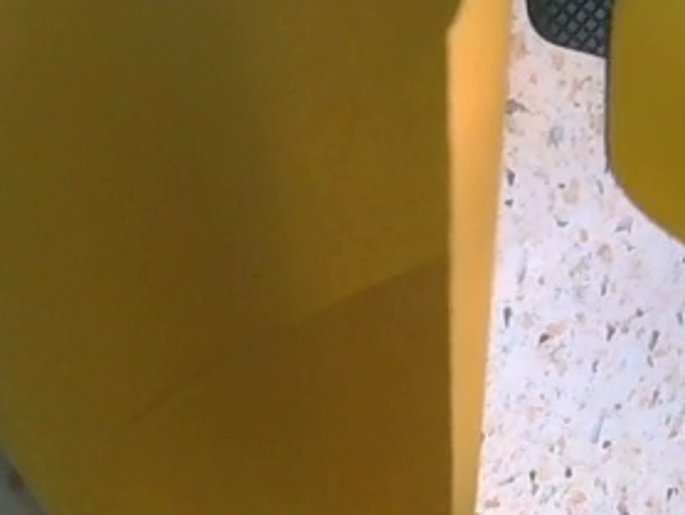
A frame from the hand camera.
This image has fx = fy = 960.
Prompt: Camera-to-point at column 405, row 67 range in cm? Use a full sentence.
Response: The point at column 405, row 67 sits 11.2 cm from the camera.

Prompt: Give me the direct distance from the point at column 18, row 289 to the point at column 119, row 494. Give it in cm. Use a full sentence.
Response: The point at column 18, row 289 and the point at column 119, row 494 are 2.2 cm apart.

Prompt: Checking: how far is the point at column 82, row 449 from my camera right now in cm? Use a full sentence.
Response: The camera depth at the point at column 82, row 449 is 9.3 cm.

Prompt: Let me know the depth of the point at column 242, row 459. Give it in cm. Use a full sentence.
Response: Seen from the camera, the point at column 242, row 459 lies at a depth of 10.4 cm.

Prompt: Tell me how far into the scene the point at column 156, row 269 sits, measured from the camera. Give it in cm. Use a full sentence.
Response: The picture puts the point at column 156, row 269 at a depth of 9.7 cm.

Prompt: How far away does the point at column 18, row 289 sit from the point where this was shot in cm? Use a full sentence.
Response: Along the camera's viewing axis, the point at column 18, row 289 is 8.9 cm out.

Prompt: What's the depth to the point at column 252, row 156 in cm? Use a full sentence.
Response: The point at column 252, row 156 sits 10.2 cm from the camera.

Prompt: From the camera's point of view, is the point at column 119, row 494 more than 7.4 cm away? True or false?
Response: True.

